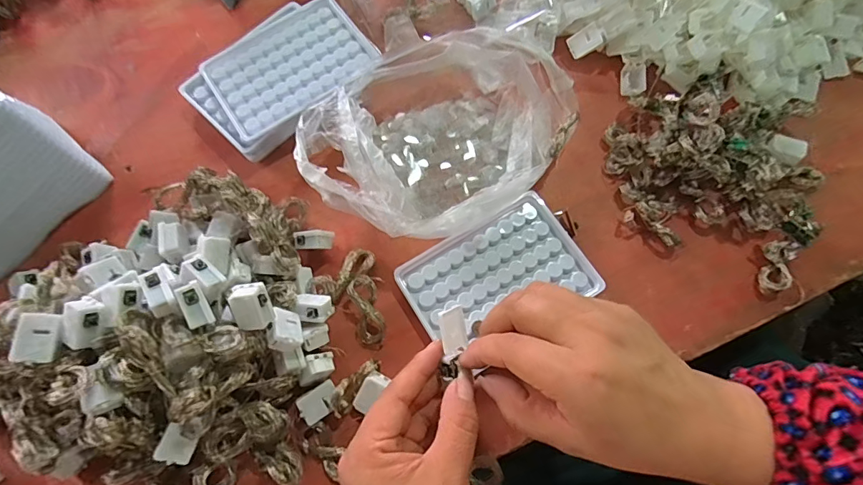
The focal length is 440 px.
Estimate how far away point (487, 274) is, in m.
0.33
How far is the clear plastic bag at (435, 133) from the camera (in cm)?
34.3
